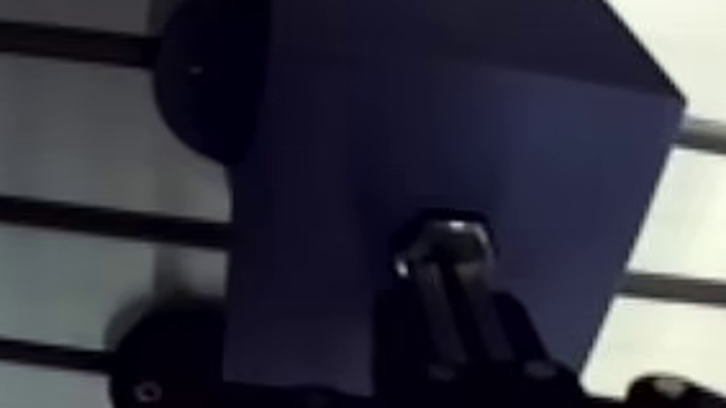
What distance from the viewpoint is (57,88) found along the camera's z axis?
23.3 centimetres

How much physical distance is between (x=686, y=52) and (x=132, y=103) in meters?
0.140

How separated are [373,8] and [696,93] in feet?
0.362

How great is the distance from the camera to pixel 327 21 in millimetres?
168

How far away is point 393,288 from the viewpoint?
177 millimetres

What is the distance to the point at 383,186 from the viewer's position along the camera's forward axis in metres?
0.173

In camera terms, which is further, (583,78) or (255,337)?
(255,337)

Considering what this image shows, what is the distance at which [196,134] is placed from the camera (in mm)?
232

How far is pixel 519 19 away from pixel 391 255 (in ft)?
0.170

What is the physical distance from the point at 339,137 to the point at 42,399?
0.167 metres

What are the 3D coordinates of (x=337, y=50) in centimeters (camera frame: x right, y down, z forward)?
(-0.4, -2.5, 16.1)

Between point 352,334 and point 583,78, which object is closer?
point 583,78

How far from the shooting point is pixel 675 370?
0.981ft

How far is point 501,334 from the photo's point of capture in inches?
5.99

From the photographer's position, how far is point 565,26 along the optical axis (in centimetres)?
18.8

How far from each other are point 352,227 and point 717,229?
0.140 metres

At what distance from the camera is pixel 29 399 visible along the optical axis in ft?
0.940

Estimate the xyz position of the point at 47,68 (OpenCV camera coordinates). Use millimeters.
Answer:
(-76, -33, 230)

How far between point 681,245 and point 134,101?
0.156 metres

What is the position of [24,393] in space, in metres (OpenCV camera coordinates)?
(-0.103, 0.058, 0.285)
